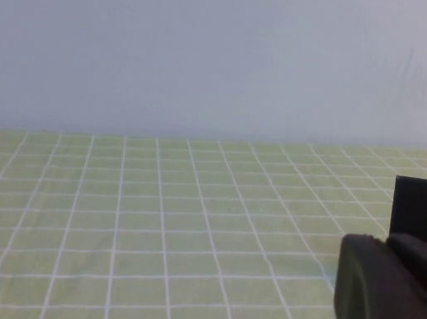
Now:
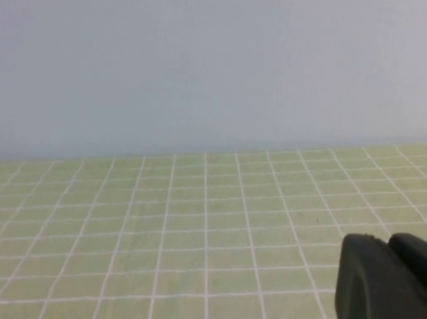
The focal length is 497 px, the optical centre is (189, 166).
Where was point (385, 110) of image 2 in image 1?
[303, 109]
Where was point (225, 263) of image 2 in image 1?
[134, 245]
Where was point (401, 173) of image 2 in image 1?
[312, 170]
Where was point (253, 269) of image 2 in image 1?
[161, 252]
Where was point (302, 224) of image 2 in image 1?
[215, 212]
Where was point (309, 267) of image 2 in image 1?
[217, 253]
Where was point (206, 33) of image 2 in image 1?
[135, 11]
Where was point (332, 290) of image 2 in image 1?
[237, 276]
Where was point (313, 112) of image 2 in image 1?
[236, 105]
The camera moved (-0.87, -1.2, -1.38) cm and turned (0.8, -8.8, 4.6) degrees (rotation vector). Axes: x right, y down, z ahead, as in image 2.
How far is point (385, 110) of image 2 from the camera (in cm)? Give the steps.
Match in image 1: (303, 109)
Lens distortion: small
With the camera's turn undone = (303, 109) rotated by (-0.8, 8.8, -4.6) degrees = (382, 101)
Shift in y = 101 - 110 = -9 px, too small to triangulate
Depth: about 79.4 cm
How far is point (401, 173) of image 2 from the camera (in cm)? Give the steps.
Match in image 1: (312, 170)
Lens distortion: small
With the camera's turn undone = (312, 170) rotated by (-0.8, 8.8, -4.6) degrees = (397, 164)
Shift in y = 164 - 173 = -9 px, too small to triangulate
Depth: about 70.2 cm
